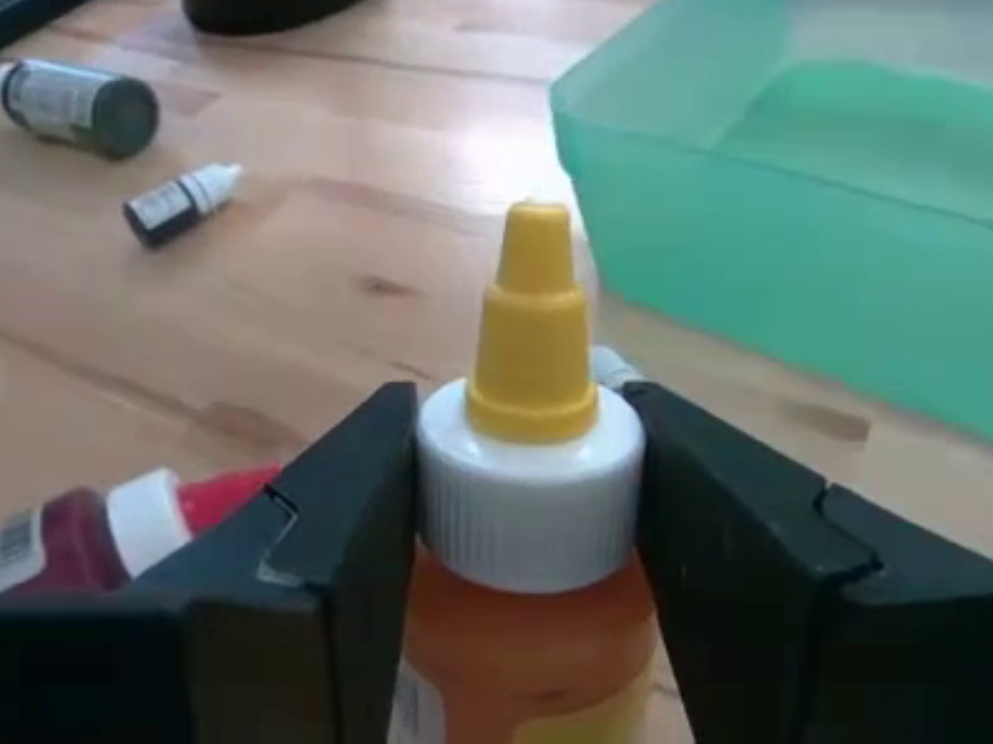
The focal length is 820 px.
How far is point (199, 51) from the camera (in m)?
0.464
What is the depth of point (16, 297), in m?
0.314
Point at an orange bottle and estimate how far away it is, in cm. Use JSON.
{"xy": [531, 639], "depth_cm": 9.0}
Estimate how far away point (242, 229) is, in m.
0.323
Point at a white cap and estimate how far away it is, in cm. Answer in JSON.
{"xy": [152, 534], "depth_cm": 19.1}
